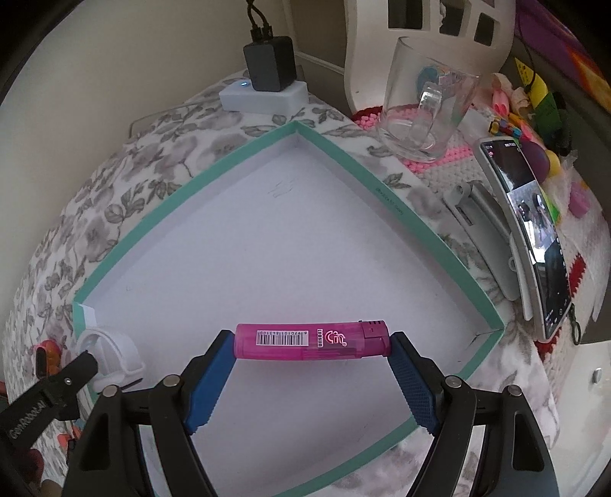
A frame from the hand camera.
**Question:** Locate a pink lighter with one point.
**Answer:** (311, 341)

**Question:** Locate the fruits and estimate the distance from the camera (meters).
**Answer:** This photo doesn't show any fruits.

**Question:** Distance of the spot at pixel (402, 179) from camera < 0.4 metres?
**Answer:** Yes

